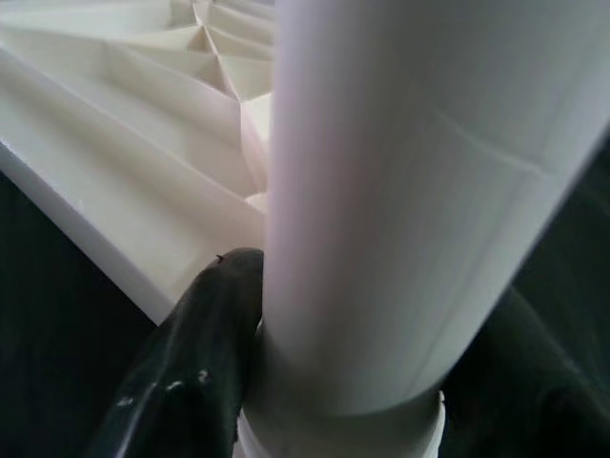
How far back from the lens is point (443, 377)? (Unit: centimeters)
6.1

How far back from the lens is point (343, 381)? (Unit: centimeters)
5.8

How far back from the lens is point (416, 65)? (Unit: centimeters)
4.5

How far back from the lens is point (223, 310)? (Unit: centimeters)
6.3

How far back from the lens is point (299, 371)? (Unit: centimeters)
6.0

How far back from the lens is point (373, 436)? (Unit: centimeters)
6.3

